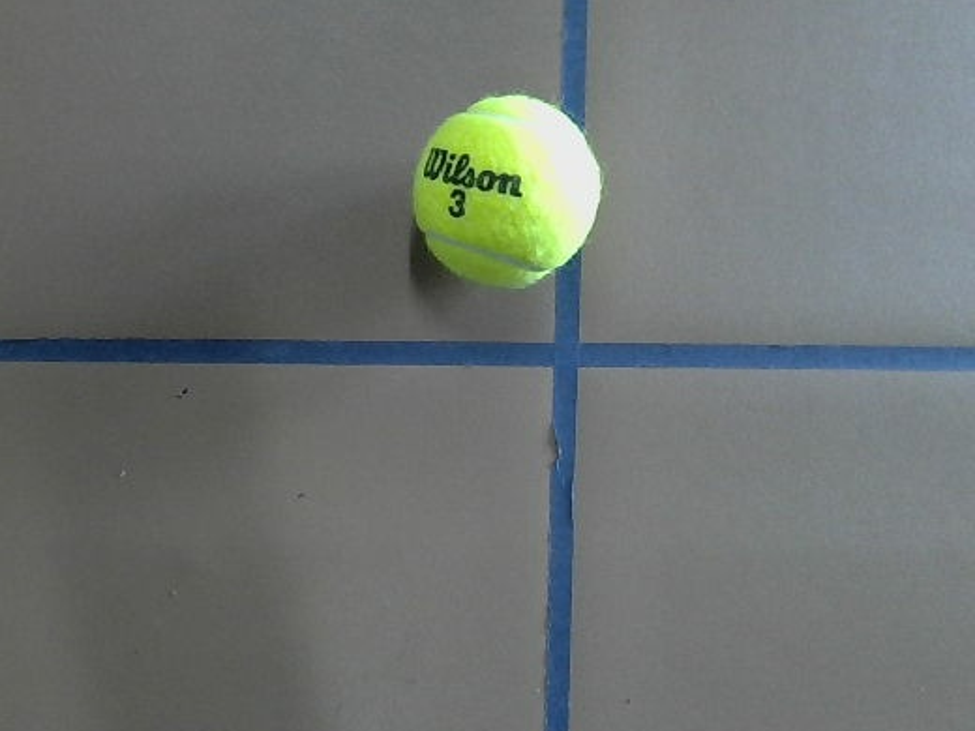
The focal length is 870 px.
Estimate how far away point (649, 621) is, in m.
0.366
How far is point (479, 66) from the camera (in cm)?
35.5
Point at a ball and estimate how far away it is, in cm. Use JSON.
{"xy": [507, 184], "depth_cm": 29.1}
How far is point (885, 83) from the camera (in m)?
0.356
